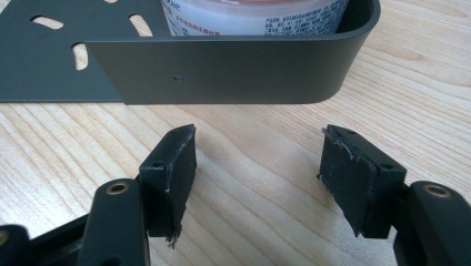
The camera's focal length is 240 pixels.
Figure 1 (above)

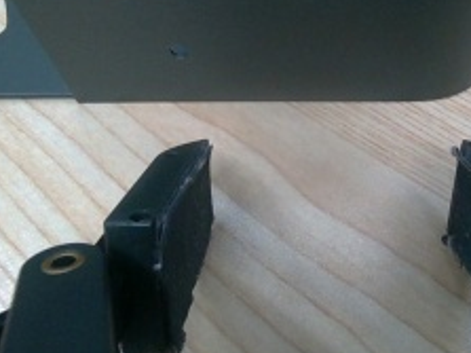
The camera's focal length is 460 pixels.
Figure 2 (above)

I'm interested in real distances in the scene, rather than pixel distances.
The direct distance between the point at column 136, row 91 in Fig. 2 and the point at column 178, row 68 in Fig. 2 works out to 0.6 inches.
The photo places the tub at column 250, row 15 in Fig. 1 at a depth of 3.4 inches.
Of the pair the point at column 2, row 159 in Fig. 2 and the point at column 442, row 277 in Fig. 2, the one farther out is the point at column 2, row 159 in Fig. 2.
